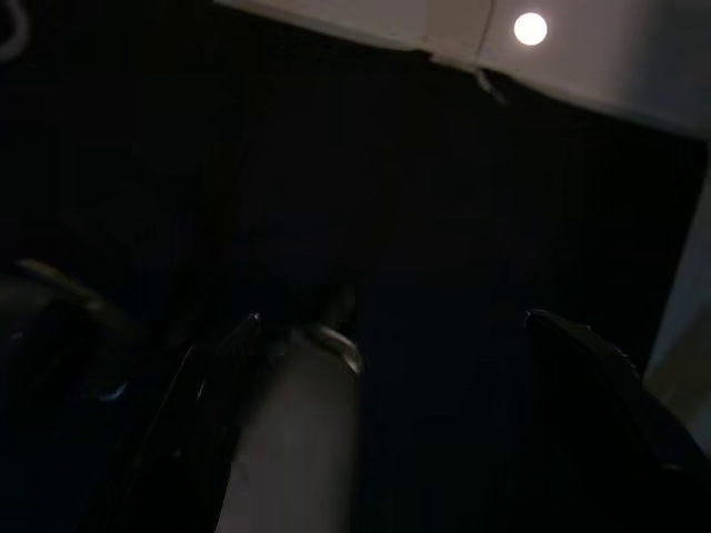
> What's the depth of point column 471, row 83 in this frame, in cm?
Point column 471, row 83 has a depth from the camera of 66 centimetres.
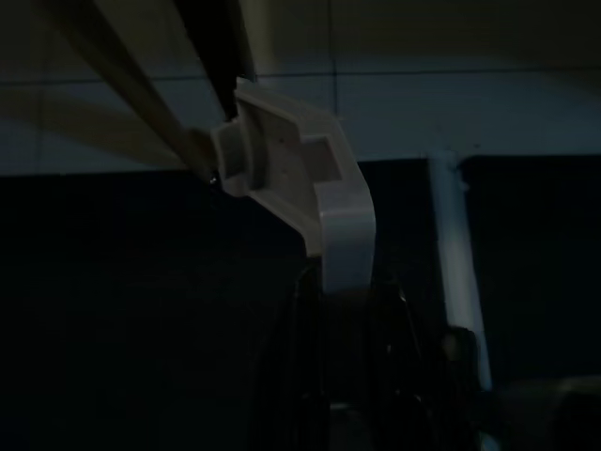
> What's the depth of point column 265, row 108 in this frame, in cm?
Point column 265, row 108 has a depth from the camera of 12 centimetres.
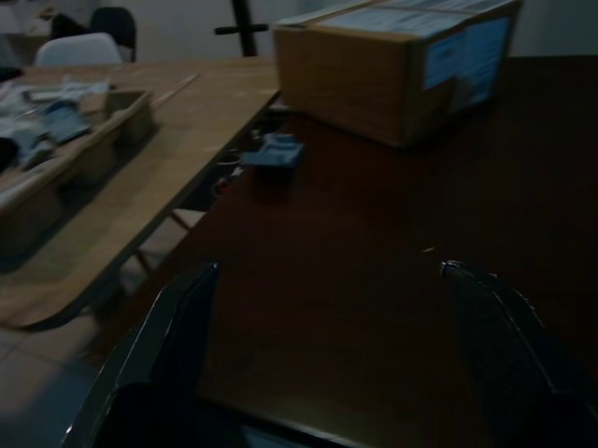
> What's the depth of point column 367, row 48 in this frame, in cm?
Point column 367, row 48 has a depth from the camera of 40 centimetres.
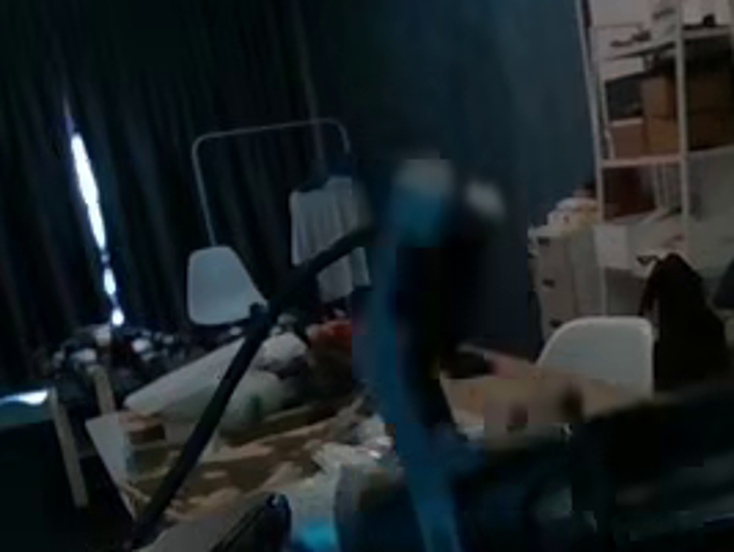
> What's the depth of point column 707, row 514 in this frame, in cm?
Point column 707, row 514 has a depth from the camera of 26 centimetres.
